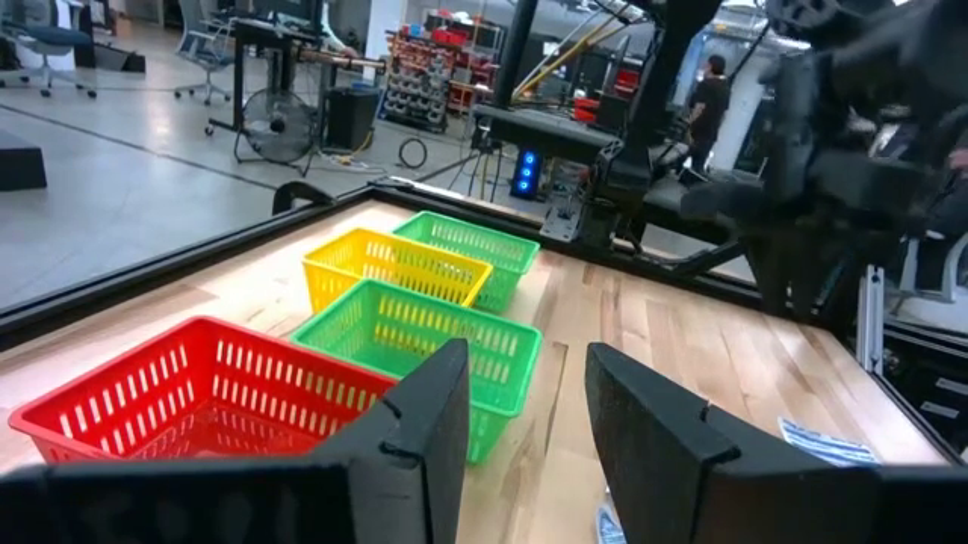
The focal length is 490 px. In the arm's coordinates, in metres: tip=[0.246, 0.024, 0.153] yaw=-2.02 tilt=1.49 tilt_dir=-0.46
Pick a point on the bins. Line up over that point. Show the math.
Bins: at (416, 336)
Where the gripper would land: below the image
Error right in the image ≈ -0.043 m
Error up in the image ≈ 0.313 m
Image right, in the arm's axes = (cos(yaw), sin(yaw)) = (cos(-2.02), sin(-2.02)) = (-0.434, -0.901)
Image up, in the arm's axes = (-sin(yaw), cos(yaw)) = (0.901, -0.434)
Move = error right * image right + error up * image up = -0.043 * (-0.434, -0.901) + 0.313 * (0.901, -0.434) = (0.301, -0.097) m
Target = tip + move = (0.246, 0.024) + (0.301, -0.097) = (0.547, -0.073) m
Length of the move = sqrt(0.301^2 + (-0.097)^2) = 0.316 m
Lined up before moving (within 0.02 m)? 0.316 >= 0.02, so no
